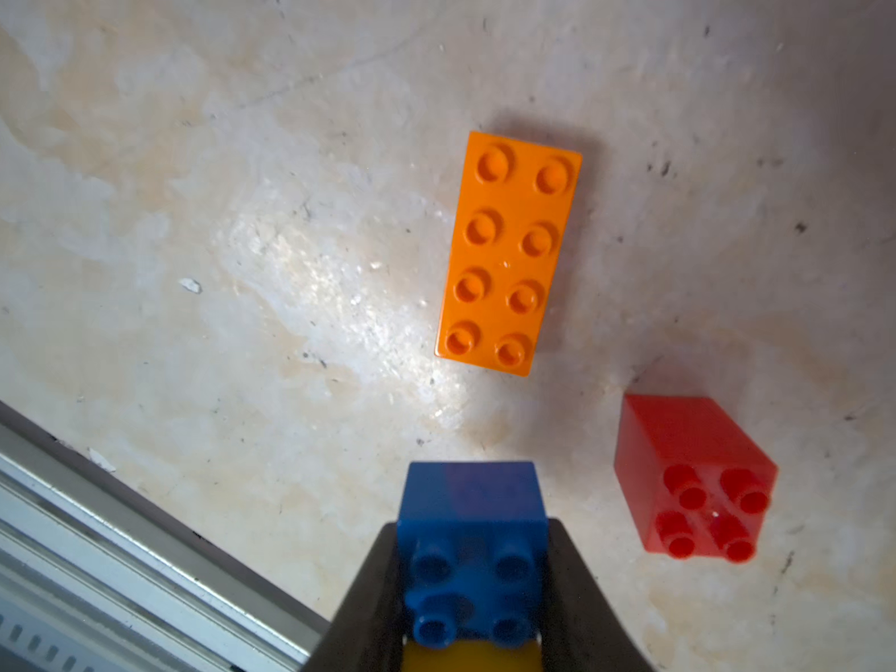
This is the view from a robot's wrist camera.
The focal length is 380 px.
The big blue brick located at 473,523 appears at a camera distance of 0.076 m.
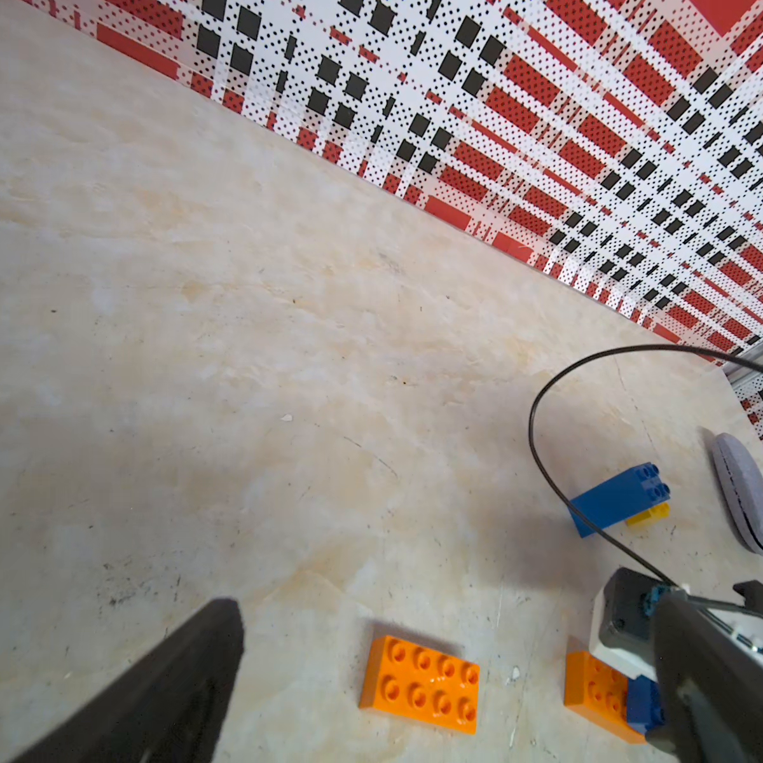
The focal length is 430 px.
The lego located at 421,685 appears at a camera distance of 0.231 m.
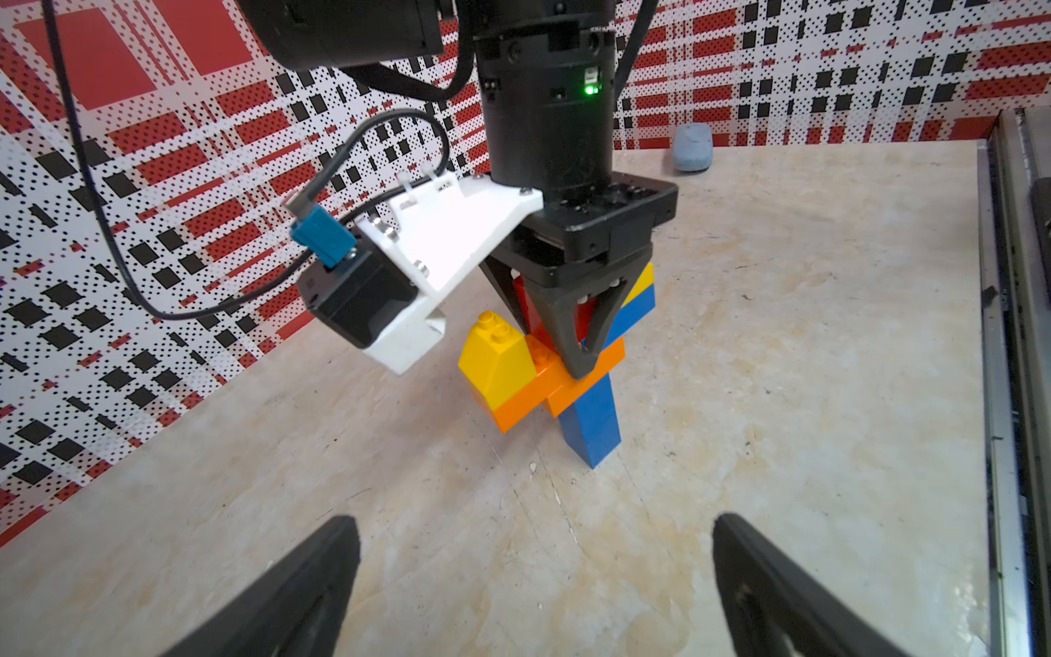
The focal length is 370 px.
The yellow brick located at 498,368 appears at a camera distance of 0.185 m.
